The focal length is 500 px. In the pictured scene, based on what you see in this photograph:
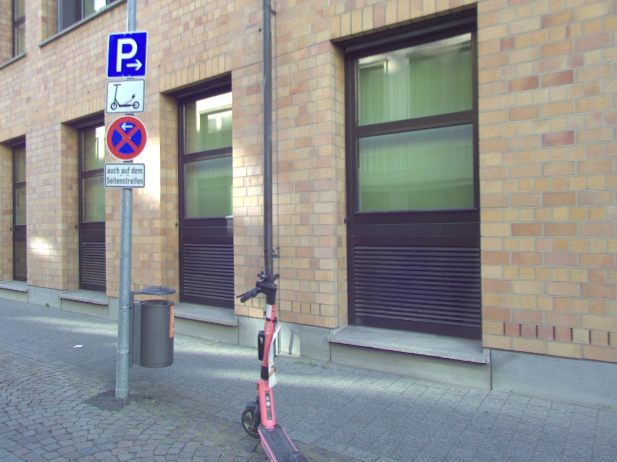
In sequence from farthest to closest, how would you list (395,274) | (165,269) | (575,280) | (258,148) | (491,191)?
(165,269)
(258,148)
(395,274)
(491,191)
(575,280)

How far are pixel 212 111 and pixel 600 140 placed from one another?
196 inches

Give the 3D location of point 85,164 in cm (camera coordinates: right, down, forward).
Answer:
(-436, -127, 929)

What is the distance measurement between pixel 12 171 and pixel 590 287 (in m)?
11.4

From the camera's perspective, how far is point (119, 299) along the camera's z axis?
782cm

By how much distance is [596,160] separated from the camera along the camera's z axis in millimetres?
4443

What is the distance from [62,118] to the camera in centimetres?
879

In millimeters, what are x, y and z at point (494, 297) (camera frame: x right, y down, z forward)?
(1761, 623, 5137)

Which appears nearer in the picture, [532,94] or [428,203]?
[532,94]

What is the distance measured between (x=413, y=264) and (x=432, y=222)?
484 millimetres

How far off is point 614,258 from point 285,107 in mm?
3494

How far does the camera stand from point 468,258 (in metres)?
5.27

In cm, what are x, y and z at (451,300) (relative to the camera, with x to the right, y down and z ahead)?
(143, 68, 538)

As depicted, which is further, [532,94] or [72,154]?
[72,154]

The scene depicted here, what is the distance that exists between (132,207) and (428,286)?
4667 millimetres

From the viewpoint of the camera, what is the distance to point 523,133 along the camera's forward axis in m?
4.66

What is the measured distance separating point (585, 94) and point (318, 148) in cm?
246

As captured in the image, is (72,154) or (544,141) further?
(72,154)

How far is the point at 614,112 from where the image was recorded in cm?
438

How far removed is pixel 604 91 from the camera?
4403 millimetres

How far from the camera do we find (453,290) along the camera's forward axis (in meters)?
5.35

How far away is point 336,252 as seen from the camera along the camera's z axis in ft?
18.3

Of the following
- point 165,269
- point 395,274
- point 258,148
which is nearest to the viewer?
point 395,274
